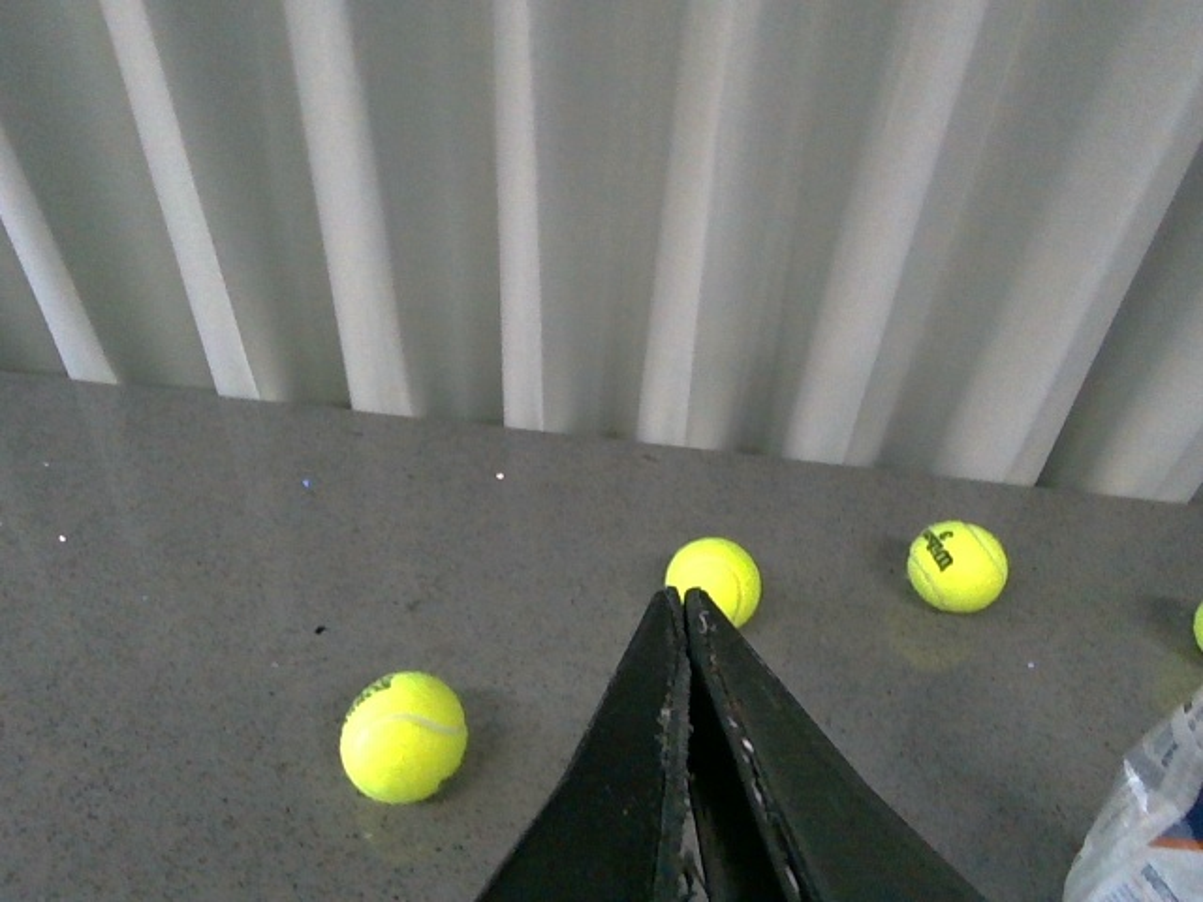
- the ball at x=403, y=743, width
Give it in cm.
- 6.7 cm
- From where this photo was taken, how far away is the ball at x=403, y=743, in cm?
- 39.1 cm
